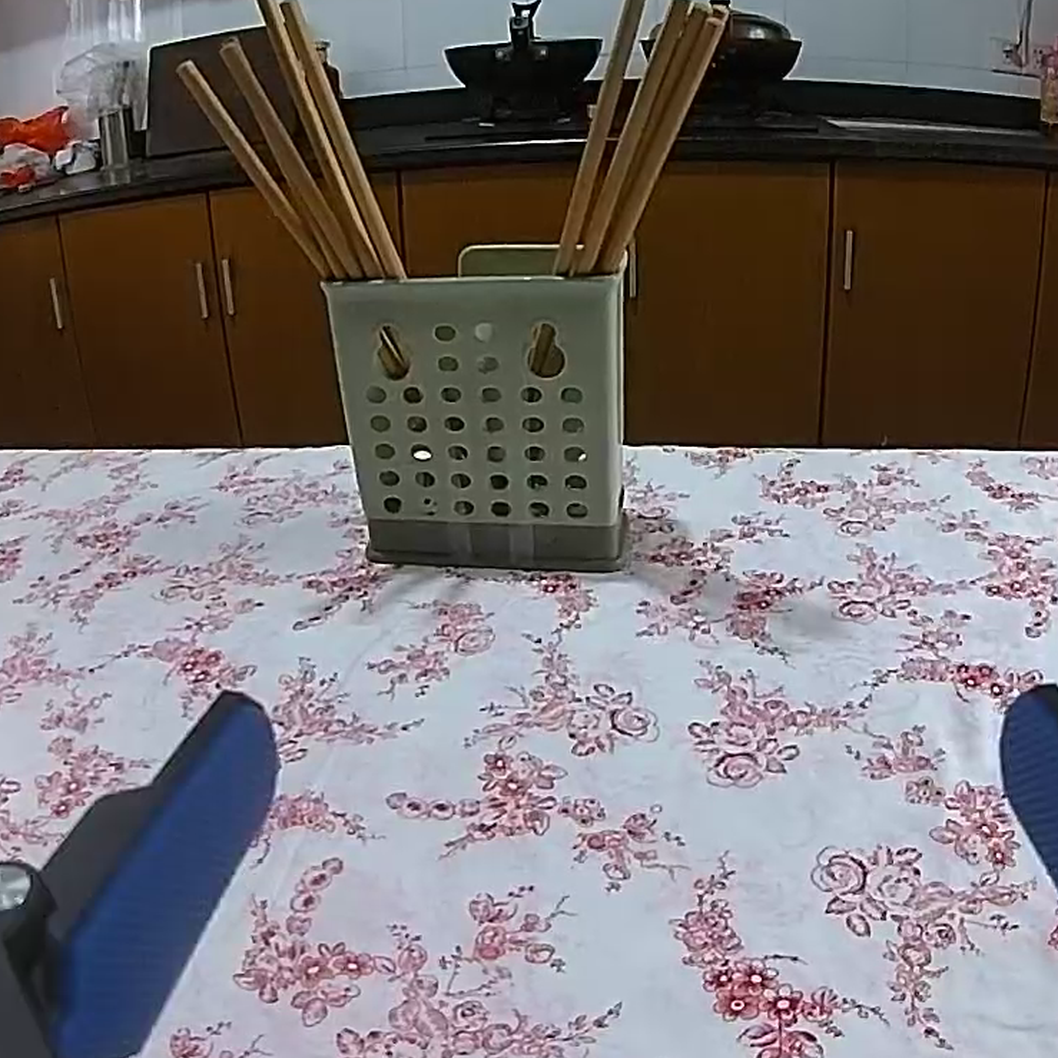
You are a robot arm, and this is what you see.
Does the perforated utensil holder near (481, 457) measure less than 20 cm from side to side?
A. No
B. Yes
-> B
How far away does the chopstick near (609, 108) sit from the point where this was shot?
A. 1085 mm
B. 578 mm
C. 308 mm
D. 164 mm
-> C
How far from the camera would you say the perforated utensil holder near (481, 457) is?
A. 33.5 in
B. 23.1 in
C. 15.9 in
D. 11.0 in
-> C
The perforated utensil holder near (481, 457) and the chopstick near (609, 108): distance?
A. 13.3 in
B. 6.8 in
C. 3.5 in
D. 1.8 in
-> B
